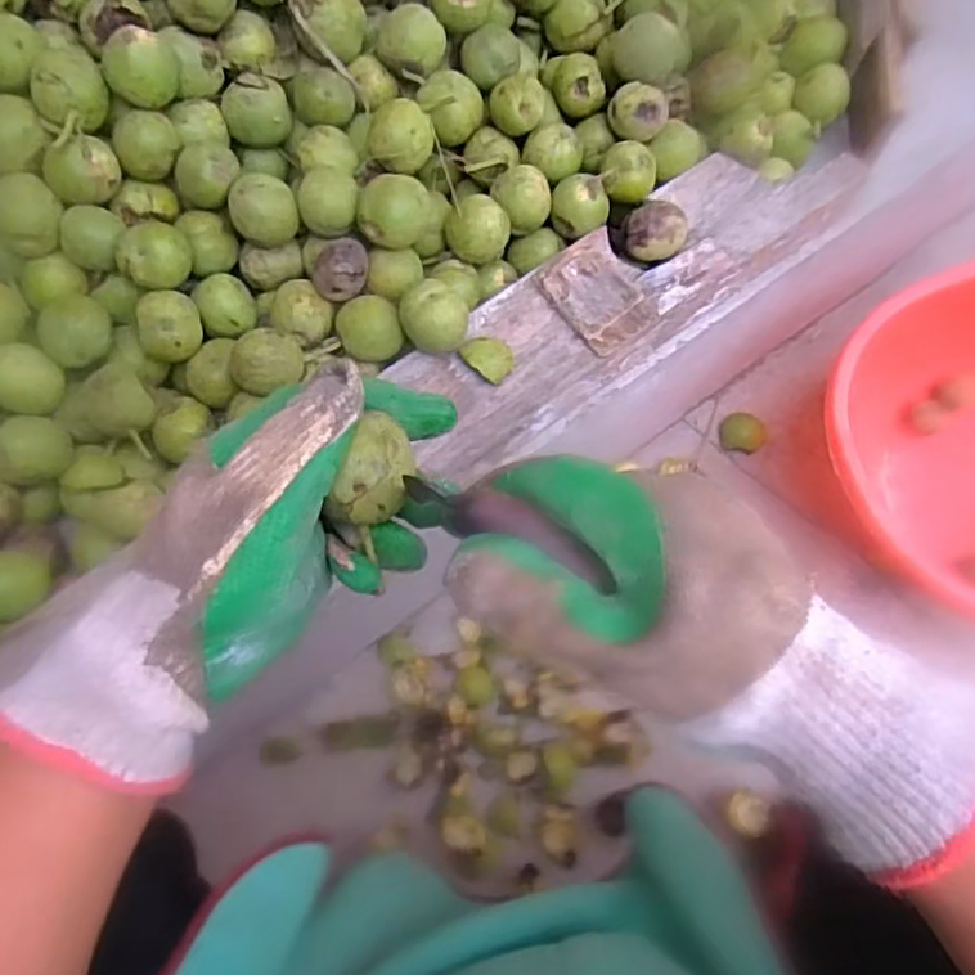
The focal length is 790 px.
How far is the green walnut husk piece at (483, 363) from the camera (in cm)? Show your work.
Edge pixels: (467, 339), (509, 375)
Physical size ≈ 3.8 cm
Size in the image = √((509 − 467)² + (375 − 339)²) = 55 px
Depth = focal length × physical size / size in the image = 790 × 3.8 / 55 = 54.6 cm
